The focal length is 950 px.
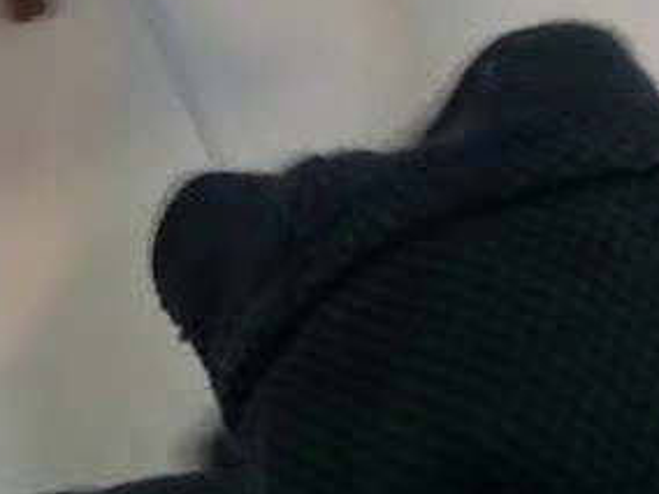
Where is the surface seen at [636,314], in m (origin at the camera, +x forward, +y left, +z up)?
(0.080, -0.026, -0.006)

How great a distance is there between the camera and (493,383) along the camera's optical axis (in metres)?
0.08

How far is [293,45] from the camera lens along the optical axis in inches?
35.66

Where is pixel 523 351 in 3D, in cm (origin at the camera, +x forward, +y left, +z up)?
(8.0, -1.6, -0.9)

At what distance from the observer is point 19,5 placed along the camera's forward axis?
84.9 centimetres

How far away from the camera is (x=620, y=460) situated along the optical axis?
0.08m

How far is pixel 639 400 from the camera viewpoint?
3.11 inches

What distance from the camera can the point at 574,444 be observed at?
7.8 centimetres

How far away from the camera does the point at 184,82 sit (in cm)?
87.3

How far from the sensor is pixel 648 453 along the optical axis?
78 millimetres

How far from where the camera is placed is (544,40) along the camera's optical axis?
9.4 centimetres

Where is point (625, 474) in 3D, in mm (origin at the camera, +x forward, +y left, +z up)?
(78, -24, -19)
